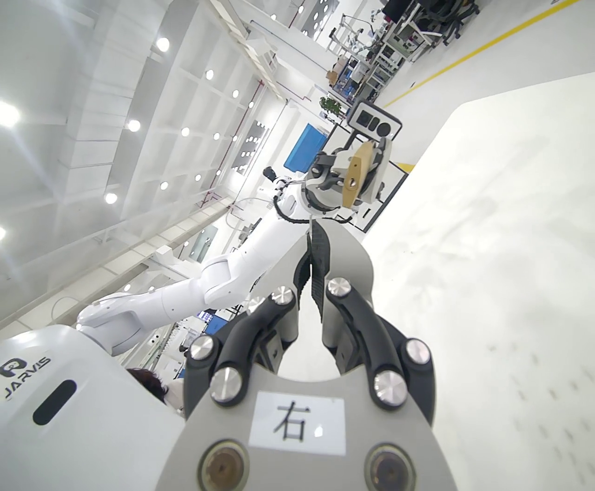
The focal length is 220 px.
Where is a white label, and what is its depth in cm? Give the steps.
Pixel: (286, 421)
Edges: (253, 419), (345, 427)
Size in the image = √((345 − 253)² + (427 − 419)²) = 92 px
True size ≈ 2.2 cm
Distance from the camera = focal length × true size / size in the image = 220 × 2.2 / 92 = 5.3 cm
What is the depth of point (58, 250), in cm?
325.7
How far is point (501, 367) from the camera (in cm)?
19.5
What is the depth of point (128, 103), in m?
3.087
